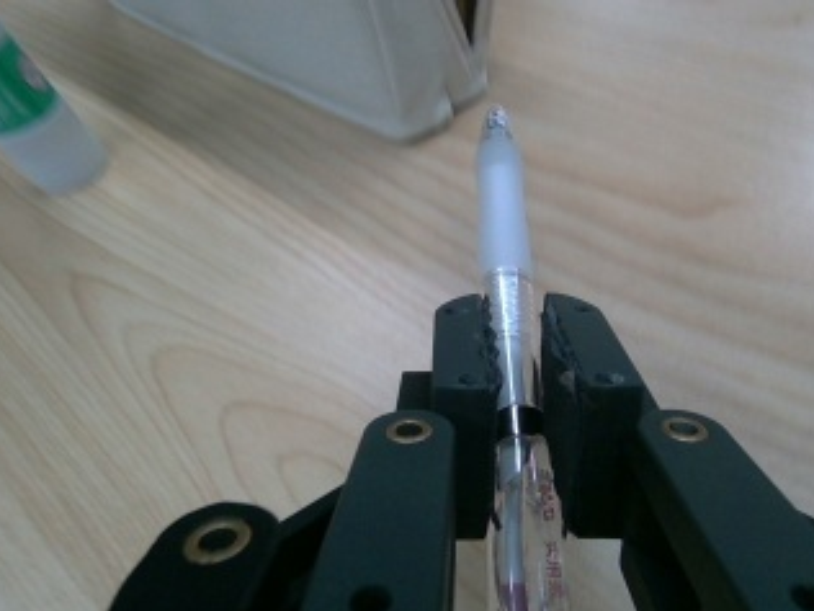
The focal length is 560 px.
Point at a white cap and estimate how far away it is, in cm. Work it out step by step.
Pixel: (52, 148)
Opposite edges: (25, 174), (82, 122)
Size in the image = sqrt((82 - 25)^2 + (174 - 122)^2) = 77 px
Physical size ≈ 2.5 cm
Distance from the camera = focal length * physical size / size in the image = 560 * 2.5 / 77 = 18.2 cm
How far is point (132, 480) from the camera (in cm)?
13.3
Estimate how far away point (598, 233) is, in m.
0.158
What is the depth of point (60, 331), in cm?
16.0
